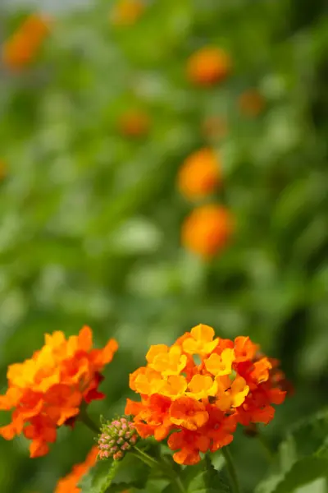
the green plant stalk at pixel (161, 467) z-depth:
27 cm.
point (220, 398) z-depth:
24 cm.
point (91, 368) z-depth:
27 cm.
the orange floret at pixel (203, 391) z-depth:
24 cm.
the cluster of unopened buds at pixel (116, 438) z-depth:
25 cm.
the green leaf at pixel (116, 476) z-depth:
28 cm.
